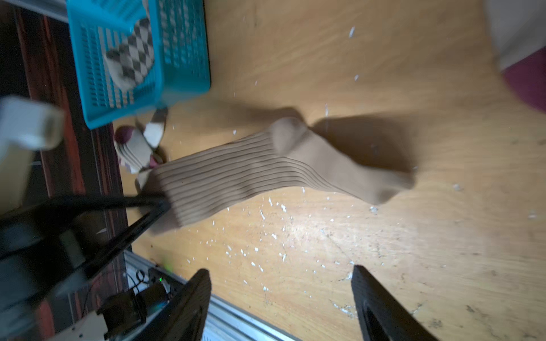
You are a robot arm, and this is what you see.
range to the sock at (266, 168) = 23.6 cm
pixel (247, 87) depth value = 29.1 cm
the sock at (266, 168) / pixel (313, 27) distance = 16.6 cm
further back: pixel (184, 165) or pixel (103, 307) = pixel (103, 307)
